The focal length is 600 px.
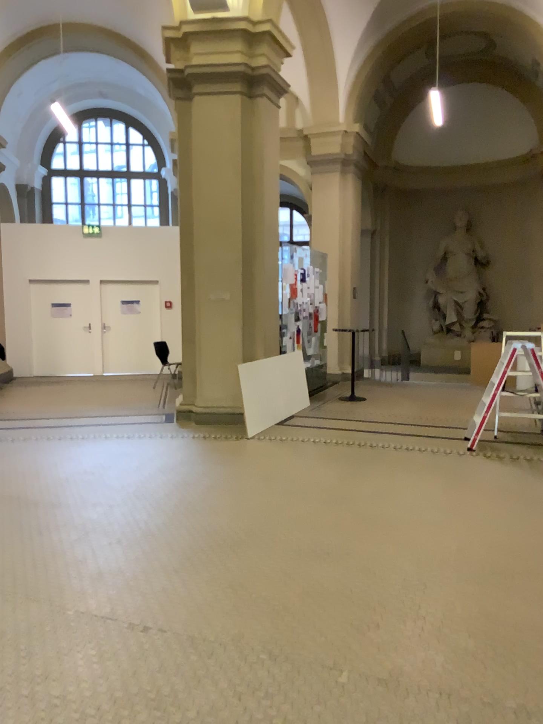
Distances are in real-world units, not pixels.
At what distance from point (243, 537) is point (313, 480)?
1278 millimetres

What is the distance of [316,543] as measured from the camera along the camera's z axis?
12.2 ft

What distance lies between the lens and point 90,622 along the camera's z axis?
2.81m

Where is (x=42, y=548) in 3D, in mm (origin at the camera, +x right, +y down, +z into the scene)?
(-1402, 1149, 3639)

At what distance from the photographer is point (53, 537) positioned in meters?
3.80

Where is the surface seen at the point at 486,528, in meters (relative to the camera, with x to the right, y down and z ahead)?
(1.41, 1.11, 3.94)

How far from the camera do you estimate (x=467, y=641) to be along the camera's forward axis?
8.68ft

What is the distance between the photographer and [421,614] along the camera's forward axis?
288cm

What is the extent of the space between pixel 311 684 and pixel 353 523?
174 cm

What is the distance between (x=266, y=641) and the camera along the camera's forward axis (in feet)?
8.68

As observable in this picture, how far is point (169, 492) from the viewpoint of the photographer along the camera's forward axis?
4.66 m

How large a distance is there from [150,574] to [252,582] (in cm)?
58

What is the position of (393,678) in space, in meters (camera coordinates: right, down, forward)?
(0.48, 1.28, 2.40)

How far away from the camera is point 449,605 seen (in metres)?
2.96

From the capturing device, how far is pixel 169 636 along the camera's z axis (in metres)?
2.69
